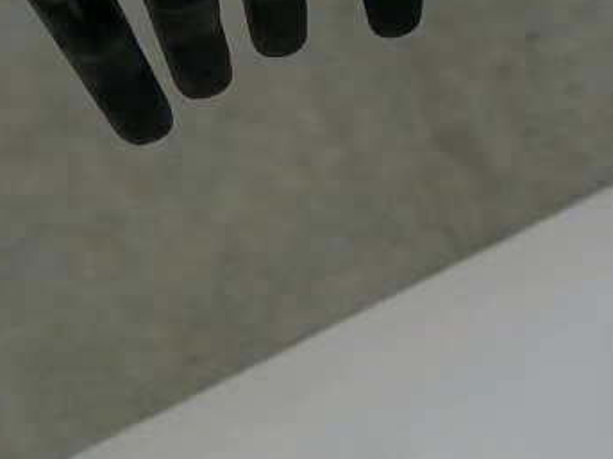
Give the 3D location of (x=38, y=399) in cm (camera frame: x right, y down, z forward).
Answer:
(-22.6, 14.6, 62.3)

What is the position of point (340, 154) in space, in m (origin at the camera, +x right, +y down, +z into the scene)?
(0.032, -0.067, 0.641)

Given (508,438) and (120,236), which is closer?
(508,438)

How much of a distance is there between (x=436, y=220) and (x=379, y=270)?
0.07m

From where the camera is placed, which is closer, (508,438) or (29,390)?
(508,438)

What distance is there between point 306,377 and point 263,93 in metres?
0.24

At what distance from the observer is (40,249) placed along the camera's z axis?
608 millimetres

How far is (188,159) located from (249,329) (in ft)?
0.52

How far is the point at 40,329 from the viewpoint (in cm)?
61.6

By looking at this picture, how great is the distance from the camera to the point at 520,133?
2.196 ft

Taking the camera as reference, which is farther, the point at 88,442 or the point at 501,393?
the point at 88,442

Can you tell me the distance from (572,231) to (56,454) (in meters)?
0.50

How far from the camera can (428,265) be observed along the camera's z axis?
668 mm

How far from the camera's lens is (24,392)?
620mm

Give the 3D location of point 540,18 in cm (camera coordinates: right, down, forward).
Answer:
(22.1, -20.0, 65.8)

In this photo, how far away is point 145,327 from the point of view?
63.1 centimetres

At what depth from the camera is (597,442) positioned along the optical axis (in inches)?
12.84

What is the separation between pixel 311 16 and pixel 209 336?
0.958 ft

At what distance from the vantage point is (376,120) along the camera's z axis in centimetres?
64.3

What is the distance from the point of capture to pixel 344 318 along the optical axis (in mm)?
659

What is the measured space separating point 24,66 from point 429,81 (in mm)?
332
